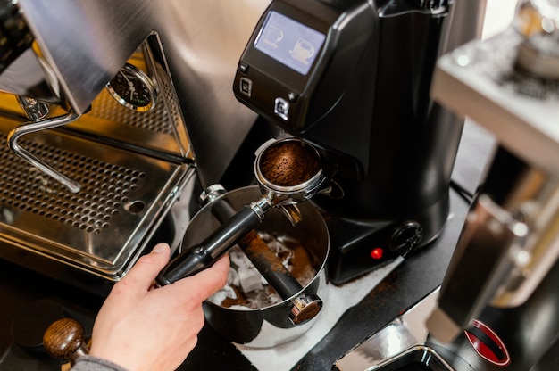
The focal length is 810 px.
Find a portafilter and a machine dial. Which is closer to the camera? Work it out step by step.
Portafilter: pixel (280, 191), depth ≈ 78.4 cm
Machine dial: pixel (133, 88), depth ≈ 86.3 cm
Comparison: 78.4 < 86.3
Closer to the camera: portafilter
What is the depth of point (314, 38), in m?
0.68
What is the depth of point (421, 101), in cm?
75.6
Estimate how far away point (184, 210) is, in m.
0.96
